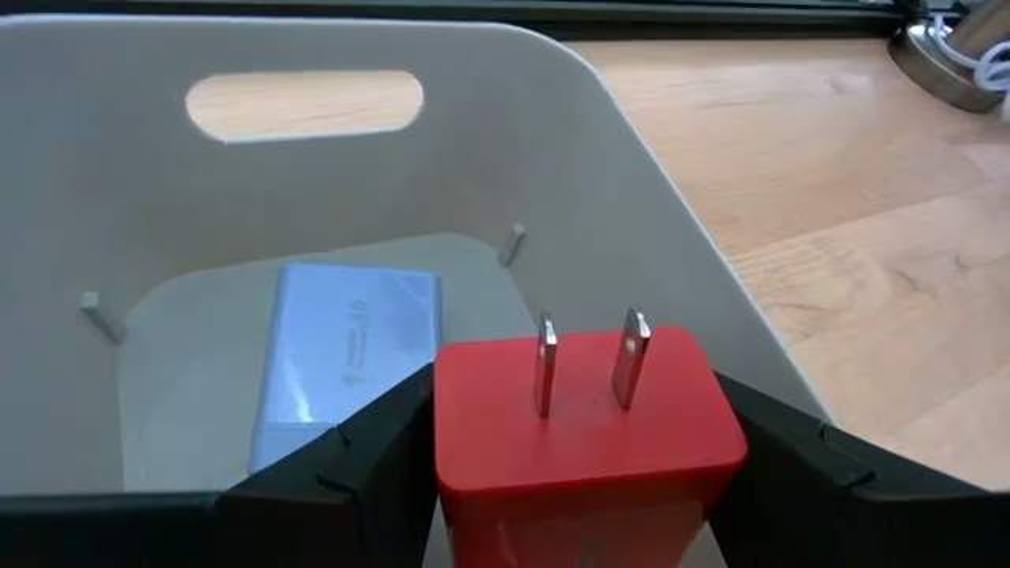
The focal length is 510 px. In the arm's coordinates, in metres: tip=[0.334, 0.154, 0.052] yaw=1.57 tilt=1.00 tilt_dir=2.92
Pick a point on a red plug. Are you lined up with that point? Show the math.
Red plug: at (584, 434)
Going straight down, the gripper lands at: (556, 378)
Offset right in the picture ≈ -0.007 m, after correcting for the viewing angle (in raw pixels, the point is right of the landing spot)
Offset up in the picture ≈ -0.021 m
Picture right, in the arm's axes = (cos(yaw), sin(yaw)) = (cos(1.57), sin(1.57)) = (0.001, 1.000)
Picture up, in the arm's axes = (-sin(yaw), cos(yaw)) = (-1.000, 0.001)
Move = offset right * picture right + offset up * picture up = -0.007 * (0.001, 1.000) + (-0.021) * (-1.000, 0.001) = (0.021, -0.007) m
Target = tip + move = (0.334, 0.154) + (0.021, -0.007) = (0.355, 0.147) m
Distance to move = sqrt(0.021^2 + (-0.007)^2) = 0.022 m
Lined up (within 0.02 m)? 0.022 >= 0.02, so no
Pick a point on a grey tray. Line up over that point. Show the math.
Grey tray: at (633, 188)
Going straight down, the gripper lands at: (556, 378)
Offset right in the picture ≈ 0.019 m
Offset up in the picture ≈ 0.052 m
Picture right, in the arm's axes = (cos(yaw), sin(yaw)) = (cos(1.57), sin(1.57)) = (0.001, 1.000)
Picture up, in the arm's axes = (-sin(yaw), cos(yaw)) = (-1.000, 0.001)
Move = offset right * picture right + offset up * picture up = 0.019 * (0.001, 1.000) + 0.052 * (-1.000, 0.001) = (-0.052, 0.019) m
Target = tip + move = (0.334, 0.154) + (-0.052, 0.019) = (0.282, 0.173) m
Distance to move = sqrt((-0.052)^2 + 0.019^2) = 0.055 m
Lined up already (within 0.02 m)? 0.055 >= 0.02, so no
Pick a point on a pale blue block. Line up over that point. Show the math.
Pale blue block: at (343, 355)
Going straight down, the gripper lands at: (556, 378)
Offset right in the picture ≈ -0.045 m
Offset up in the picture ≈ 0.015 m
Picture right, in the arm's axes = (cos(yaw), sin(yaw)) = (cos(1.57), sin(1.57)) = (0.001, 1.000)
Picture up, in the arm's axes = (-sin(yaw), cos(yaw)) = (-1.000, 0.001)
Move = offset right * picture right + offset up * picture up = -0.045 * (0.001, 1.000) + 0.015 * (-1.000, 0.001) = (-0.015, -0.045) m
Target = tip + move = (0.334, 0.154) + (-0.015, -0.045) = (0.319, 0.109) m
Distance to move = sqrt((-0.015)^2 + (-0.045)^2) = 0.047 m
Lined up already (within 0.02 m)? 0.047 >= 0.02, so no
